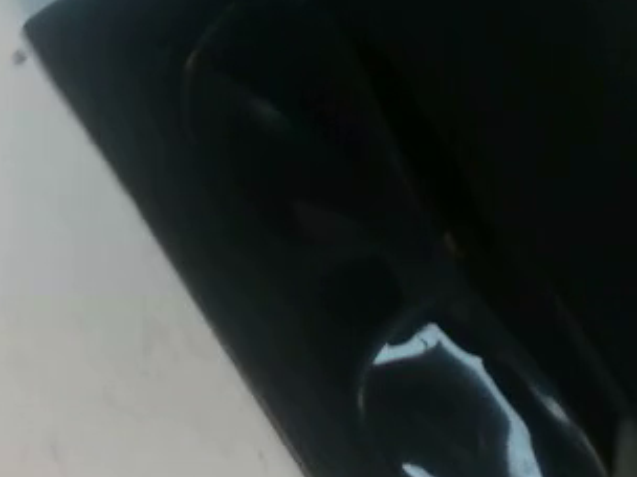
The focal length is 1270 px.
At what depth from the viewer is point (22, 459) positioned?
0.961 ft

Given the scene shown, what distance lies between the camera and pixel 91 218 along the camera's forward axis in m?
0.30

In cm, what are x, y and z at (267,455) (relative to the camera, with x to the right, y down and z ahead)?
(-1.2, 5.0, 29.2)

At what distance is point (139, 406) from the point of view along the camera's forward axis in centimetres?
29.7

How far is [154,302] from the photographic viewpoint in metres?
0.29

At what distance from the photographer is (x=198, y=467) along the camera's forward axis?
0.30 metres

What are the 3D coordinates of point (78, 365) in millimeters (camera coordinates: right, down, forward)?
(-57, 30, 297)

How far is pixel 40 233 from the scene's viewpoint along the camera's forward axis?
11.70 inches

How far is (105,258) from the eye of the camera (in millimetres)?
296

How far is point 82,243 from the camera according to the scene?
29.7cm

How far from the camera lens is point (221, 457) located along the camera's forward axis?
29.5cm
